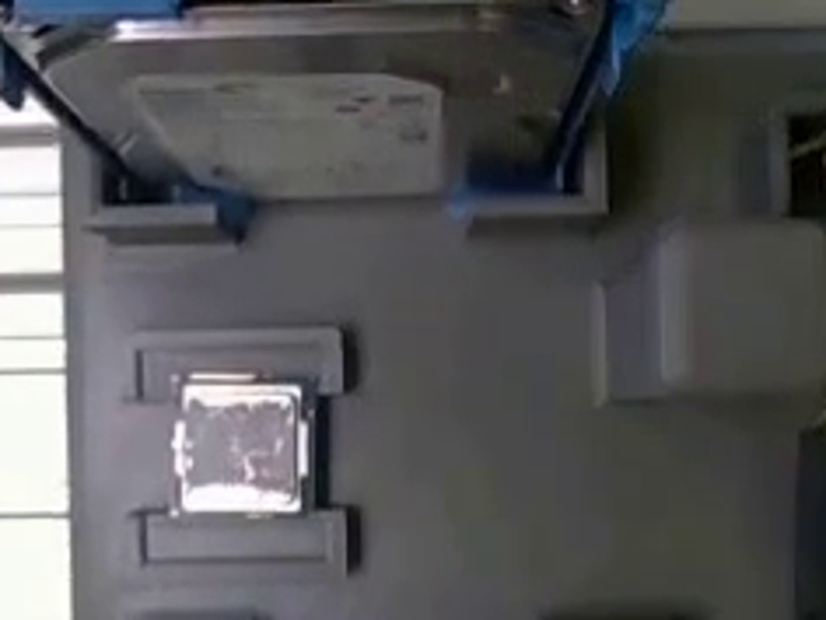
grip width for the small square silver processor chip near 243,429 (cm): 3
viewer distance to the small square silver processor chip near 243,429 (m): 0.35
